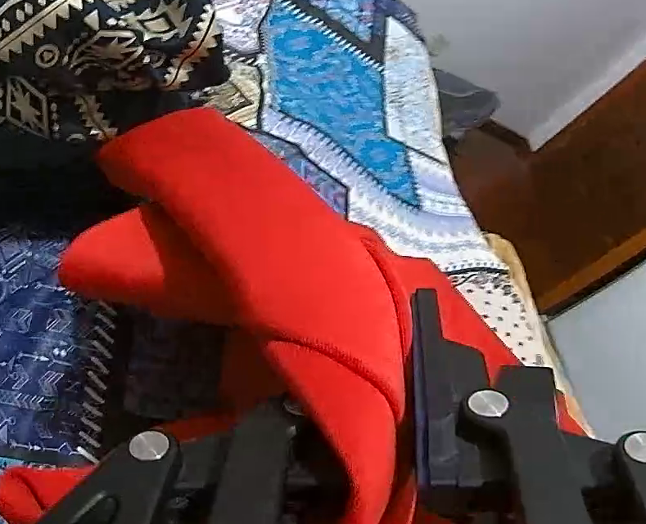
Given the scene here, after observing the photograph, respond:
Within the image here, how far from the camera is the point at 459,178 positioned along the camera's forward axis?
1790 mm

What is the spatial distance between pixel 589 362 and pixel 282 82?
124.3 cm

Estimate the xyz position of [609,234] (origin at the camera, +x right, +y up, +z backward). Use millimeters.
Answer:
(1172, 84, -1829)

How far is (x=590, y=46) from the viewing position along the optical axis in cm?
176.6

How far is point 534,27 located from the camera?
1.656m

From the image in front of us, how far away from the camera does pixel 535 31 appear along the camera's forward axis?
65.95 inches

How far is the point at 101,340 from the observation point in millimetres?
284

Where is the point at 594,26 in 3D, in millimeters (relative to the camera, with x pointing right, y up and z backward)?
(1107, 951, -1674)

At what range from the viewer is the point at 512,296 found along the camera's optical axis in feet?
1.790

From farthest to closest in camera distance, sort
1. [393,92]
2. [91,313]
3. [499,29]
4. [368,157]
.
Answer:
[499,29], [393,92], [368,157], [91,313]

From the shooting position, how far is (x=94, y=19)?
0.596 ft

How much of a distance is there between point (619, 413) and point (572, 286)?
1.351 ft

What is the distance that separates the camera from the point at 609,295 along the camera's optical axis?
1.284 meters

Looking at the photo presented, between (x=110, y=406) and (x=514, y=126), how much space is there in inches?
90.27

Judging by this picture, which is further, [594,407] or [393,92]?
[594,407]

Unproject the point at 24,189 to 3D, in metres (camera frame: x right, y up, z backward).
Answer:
(-0.201, 0.039, -0.291)

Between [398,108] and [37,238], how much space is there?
55.6 centimetres

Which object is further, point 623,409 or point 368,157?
point 623,409

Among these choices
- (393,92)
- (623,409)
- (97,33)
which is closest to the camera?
(97,33)

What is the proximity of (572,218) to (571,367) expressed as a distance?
2.904ft

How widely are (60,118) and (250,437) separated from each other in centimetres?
21.7

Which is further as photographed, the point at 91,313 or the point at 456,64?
the point at 456,64

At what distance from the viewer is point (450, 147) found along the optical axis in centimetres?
178.1
